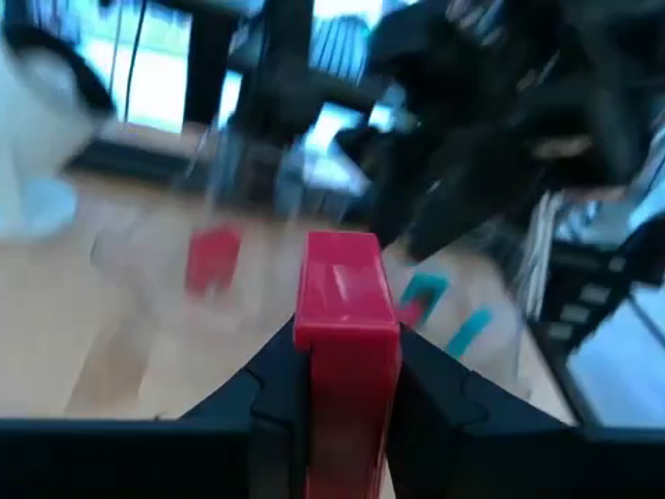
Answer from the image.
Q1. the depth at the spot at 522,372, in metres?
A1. 0.505 metres

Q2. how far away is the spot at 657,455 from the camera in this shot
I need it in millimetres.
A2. 37 millimetres

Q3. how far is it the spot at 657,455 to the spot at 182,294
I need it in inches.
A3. 17.1 inches

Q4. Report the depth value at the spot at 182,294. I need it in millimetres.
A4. 435 millimetres

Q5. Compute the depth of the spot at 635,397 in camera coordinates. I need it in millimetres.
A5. 1922 millimetres

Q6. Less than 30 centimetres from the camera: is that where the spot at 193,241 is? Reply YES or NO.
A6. NO

